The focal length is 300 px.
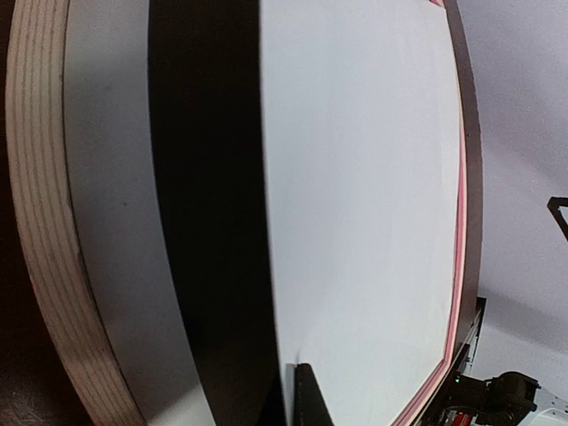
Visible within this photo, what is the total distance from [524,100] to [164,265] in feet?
1.876

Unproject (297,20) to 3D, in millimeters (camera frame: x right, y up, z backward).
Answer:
(3, 88, -111)

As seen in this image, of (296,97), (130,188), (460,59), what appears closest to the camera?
(130,188)

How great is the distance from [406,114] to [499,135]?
1.283 feet

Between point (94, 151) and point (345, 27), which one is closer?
point (94, 151)

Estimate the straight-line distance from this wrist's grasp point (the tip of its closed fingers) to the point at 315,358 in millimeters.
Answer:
43

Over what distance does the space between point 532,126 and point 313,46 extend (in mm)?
488

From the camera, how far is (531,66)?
347 millimetres

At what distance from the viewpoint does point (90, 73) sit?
0.062 metres

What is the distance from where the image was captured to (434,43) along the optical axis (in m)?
0.220

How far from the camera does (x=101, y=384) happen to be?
0.203ft

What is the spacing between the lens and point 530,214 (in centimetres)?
42.0

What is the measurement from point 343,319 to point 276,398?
3.27 inches

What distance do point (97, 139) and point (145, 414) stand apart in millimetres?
88

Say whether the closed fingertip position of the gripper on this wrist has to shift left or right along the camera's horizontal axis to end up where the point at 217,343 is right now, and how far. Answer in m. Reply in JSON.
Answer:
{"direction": "left", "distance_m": 0.027}

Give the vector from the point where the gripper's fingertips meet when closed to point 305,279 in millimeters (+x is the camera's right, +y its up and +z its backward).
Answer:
(5, 29, -31)

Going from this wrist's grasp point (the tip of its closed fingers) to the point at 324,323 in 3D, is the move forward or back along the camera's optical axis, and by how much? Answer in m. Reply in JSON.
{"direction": "forward", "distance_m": 0.043}

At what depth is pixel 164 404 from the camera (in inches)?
3.35

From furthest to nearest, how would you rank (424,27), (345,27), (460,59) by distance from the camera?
(460,59)
(424,27)
(345,27)

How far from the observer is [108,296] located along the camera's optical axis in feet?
0.237

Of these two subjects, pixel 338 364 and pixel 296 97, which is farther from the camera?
pixel 338 364

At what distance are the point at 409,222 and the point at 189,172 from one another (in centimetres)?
15.6

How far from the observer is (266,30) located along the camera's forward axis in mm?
100

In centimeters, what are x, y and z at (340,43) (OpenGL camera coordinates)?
(2.5, 9.0, -13.2)

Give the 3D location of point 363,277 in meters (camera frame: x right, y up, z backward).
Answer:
(0.039, -0.030, -0.157)

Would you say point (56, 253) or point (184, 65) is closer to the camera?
point (56, 253)

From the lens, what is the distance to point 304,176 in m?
0.120
